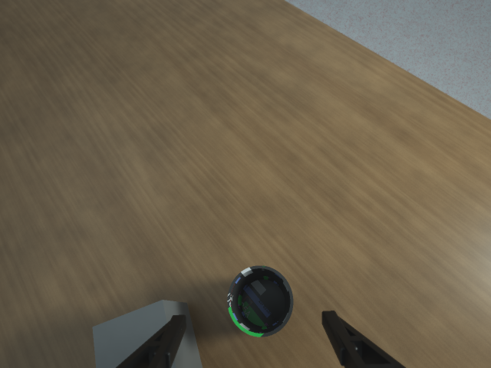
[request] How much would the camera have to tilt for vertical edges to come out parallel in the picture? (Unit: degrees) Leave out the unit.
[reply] 64
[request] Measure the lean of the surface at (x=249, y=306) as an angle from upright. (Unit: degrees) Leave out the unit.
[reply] 90
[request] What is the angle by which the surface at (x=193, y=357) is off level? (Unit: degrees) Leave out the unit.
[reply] 90
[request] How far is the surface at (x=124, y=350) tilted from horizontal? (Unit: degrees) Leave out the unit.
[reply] 0
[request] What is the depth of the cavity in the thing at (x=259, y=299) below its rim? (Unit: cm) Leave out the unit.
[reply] 5.1
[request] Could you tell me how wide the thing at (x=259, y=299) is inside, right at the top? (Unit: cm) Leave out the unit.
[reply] 4.4
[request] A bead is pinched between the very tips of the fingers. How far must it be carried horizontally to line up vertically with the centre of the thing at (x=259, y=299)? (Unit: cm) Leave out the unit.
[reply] 1.2
